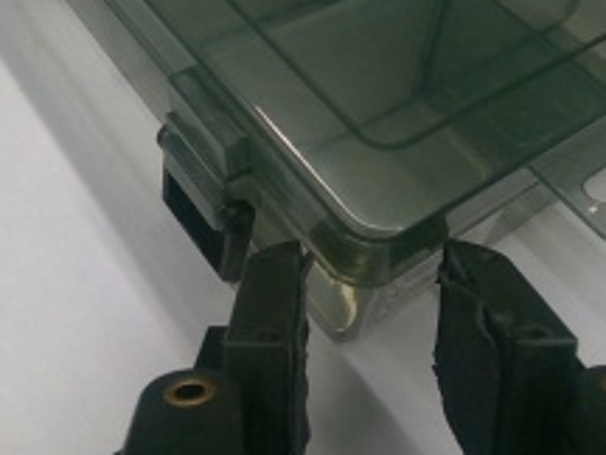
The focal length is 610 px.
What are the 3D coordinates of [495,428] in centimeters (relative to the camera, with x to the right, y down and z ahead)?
(2.3, 2.4, 7.2)

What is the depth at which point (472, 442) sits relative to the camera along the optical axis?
0.260 ft

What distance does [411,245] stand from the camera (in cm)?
9.6

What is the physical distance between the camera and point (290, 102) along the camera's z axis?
104 mm

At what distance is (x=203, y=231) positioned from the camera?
0.127 meters

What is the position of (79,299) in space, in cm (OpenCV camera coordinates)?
(-4.8, 1.6, 13.3)

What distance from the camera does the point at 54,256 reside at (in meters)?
0.138

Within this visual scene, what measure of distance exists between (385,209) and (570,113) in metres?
0.042

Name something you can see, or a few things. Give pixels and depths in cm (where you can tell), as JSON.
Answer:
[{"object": "box", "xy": [430, 43]}, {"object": "black latch", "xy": [197, 192], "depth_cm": 11.6}]

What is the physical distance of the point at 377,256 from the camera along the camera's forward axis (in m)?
0.093

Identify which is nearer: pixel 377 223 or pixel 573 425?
pixel 573 425

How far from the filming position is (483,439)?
0.246 ft

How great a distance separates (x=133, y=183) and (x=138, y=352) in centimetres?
4.4

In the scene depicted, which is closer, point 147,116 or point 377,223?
point 377,223

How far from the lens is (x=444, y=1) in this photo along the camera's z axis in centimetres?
13.1

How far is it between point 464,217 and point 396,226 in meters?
0.016

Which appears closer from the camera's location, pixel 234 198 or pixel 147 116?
pixel 234 198

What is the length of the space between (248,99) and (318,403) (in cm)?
6.2
